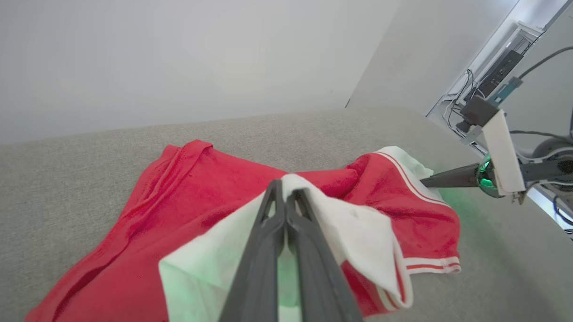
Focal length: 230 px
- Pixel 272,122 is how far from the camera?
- The range from the camera to pixel 272,122 is 34.7 centimetres.
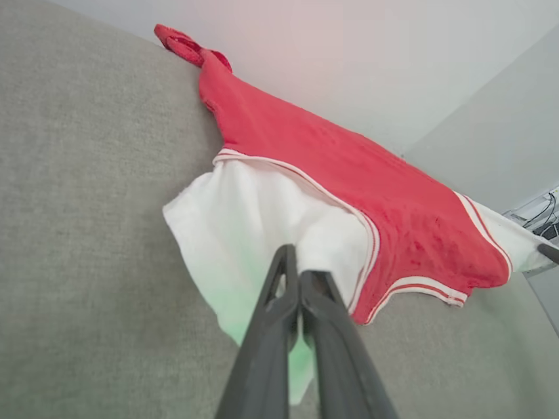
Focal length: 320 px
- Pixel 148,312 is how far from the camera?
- The range from the camera to pixel 148,312 is 16.9 centimetres.
